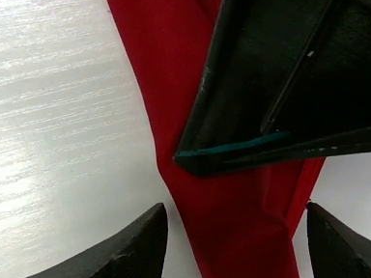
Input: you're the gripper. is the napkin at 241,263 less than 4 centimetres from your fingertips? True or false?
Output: True.
